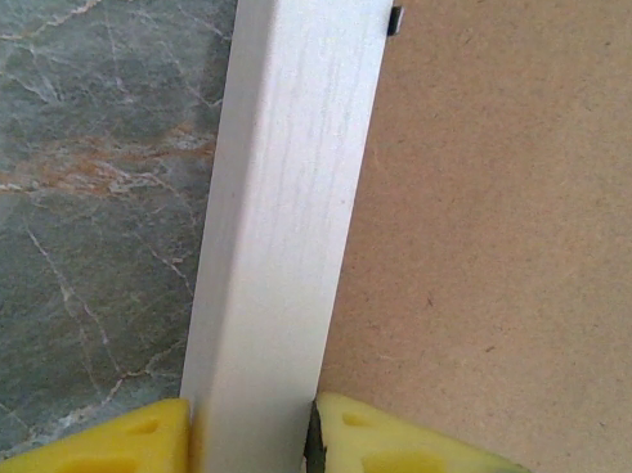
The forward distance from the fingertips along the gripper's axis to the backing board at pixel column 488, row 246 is 3.8 cm.
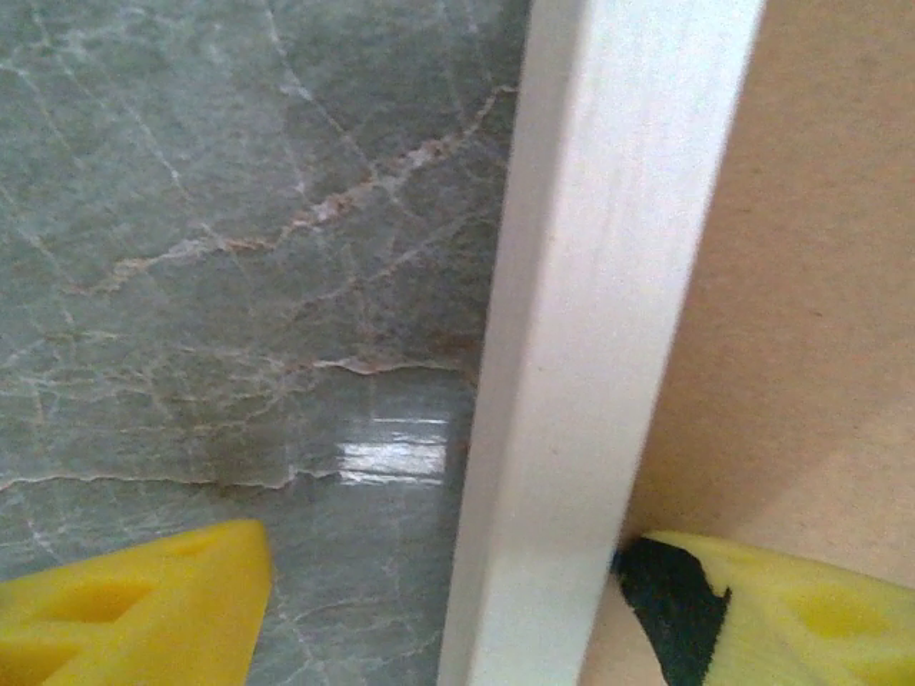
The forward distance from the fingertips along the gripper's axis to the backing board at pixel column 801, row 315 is 2.2 cm.
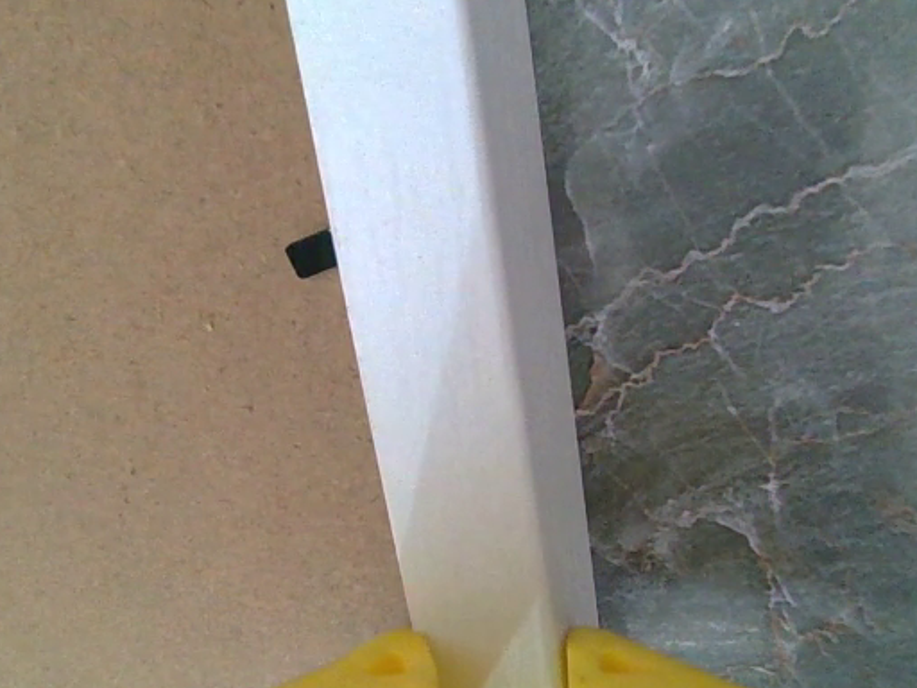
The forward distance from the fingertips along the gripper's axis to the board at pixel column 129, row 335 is 4.1 cm.
